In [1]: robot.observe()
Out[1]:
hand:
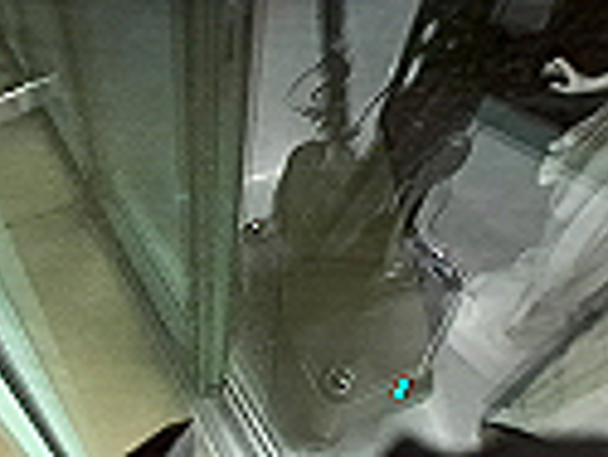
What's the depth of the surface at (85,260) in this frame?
around 1211 mm
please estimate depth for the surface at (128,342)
around 1218 mm
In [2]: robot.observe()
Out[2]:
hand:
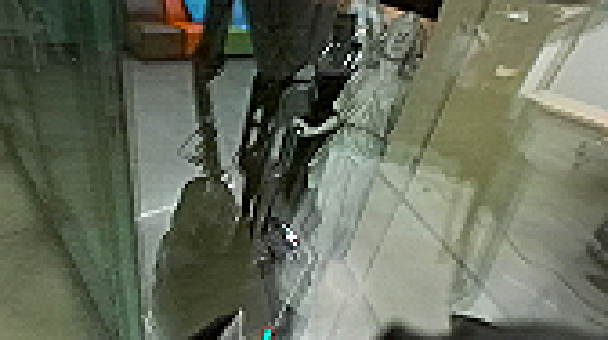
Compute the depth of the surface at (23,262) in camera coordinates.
around 1384 mm
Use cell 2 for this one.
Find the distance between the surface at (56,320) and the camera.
around 1211 mm
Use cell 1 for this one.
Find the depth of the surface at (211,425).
around 1129 mm
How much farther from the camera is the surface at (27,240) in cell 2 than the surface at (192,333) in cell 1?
454 mm
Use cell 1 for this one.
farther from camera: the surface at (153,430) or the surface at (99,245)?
the surface at (99,245)
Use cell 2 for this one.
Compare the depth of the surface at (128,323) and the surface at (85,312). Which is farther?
the surface at (85,312)
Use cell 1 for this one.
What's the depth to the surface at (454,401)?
around 1143 mm
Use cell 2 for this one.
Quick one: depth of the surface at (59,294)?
around 1285 mm
